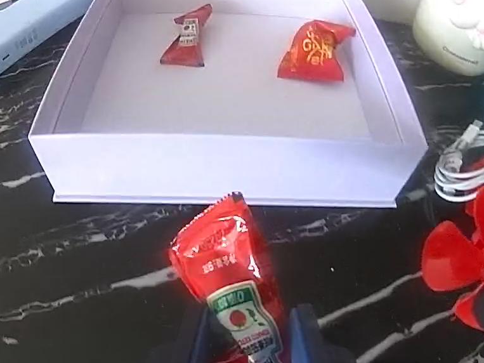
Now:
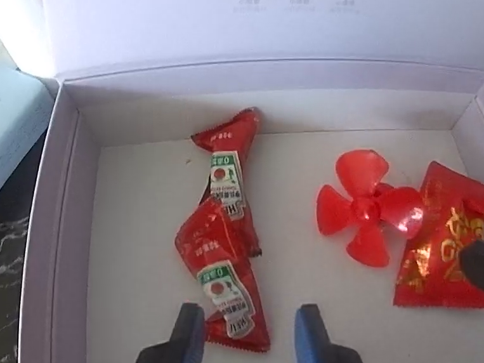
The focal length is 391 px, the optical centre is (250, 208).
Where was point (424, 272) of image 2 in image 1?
[294, 60]
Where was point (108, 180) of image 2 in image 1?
[125, 25]
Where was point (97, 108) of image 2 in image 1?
out of view
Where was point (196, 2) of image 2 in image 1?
out of view
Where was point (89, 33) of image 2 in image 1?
out of view
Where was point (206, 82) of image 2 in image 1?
out of view
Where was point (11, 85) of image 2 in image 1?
out of view
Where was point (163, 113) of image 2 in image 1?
out of view
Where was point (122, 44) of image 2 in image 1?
out of view
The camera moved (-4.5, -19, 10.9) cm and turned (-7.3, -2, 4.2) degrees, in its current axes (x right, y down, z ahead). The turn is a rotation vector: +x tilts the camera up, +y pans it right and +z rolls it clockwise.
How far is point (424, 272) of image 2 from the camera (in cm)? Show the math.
Match in image 1: (294, 60)
Lens distortion: too large to triangulate
Estimated depth: about 17.1 cm
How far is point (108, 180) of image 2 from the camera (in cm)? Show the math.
Match in image 1: (125, 25)
Lens distortion: too large to triangulate
Estimated depth: about 20.0 cm
